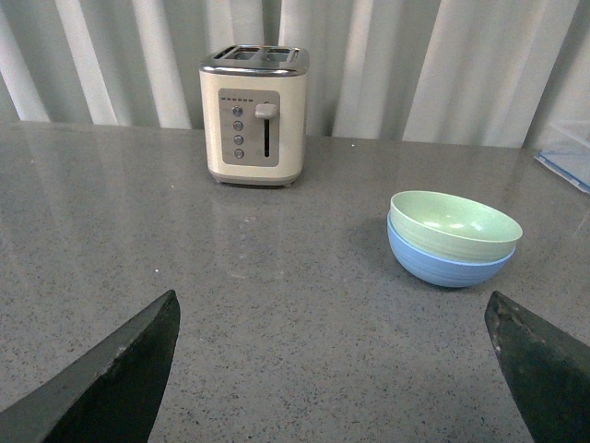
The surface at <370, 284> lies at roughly 39.3 centimetres from the camera.
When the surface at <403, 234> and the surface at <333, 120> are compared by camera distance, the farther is the surface at <333, 120>.
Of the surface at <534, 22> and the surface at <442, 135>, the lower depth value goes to the surface at <534, 22>.
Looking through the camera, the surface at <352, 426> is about 26.0 centimetres away.
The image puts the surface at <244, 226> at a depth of 48.7 centimetres.
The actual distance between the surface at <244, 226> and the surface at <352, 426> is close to 28.9 centimetres.
